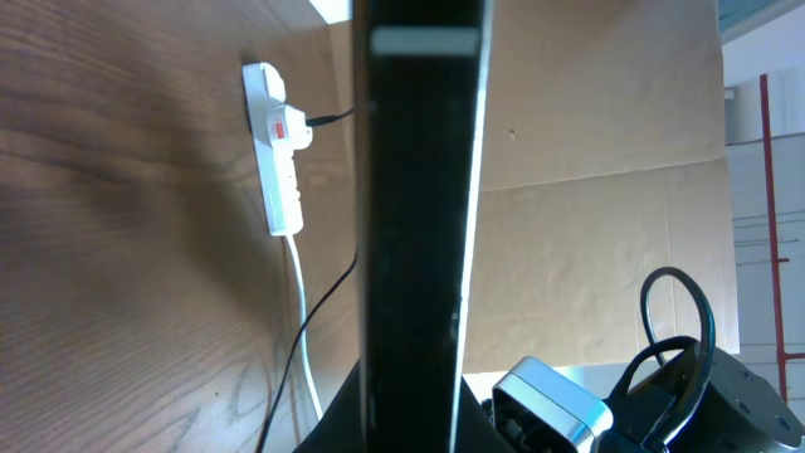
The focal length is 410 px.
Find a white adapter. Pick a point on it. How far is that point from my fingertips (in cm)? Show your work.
Where the fingertips would meet: at (402, 372), depth ≈ 9.5 cm
White adapter: at (281, 131), depth ≈ 48.3 cm
Ahead = object depth - fingertip depth = 48.3 - 9.5 = 38.8 cm
Right of the fingertips ≈ -14.7 cm
Down from the fingertips ≈ -14.8 cm
Total distance = √(ahead² + right² + down²) = √(38.8² + (-14.7)² + (-14.8)²) = 44.1 cm
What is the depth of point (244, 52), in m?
0.503
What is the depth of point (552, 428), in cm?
15.1
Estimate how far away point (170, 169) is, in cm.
33.7
